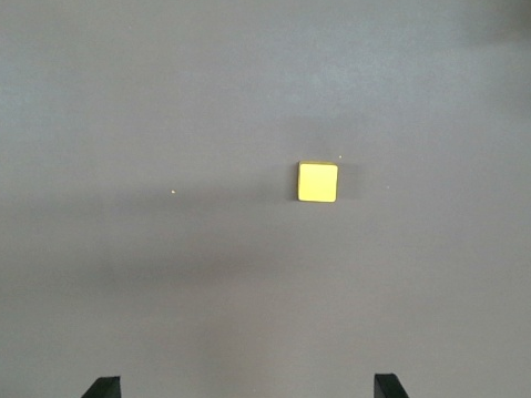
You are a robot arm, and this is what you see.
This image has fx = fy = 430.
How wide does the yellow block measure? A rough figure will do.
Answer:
2in
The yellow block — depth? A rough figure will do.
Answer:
23in
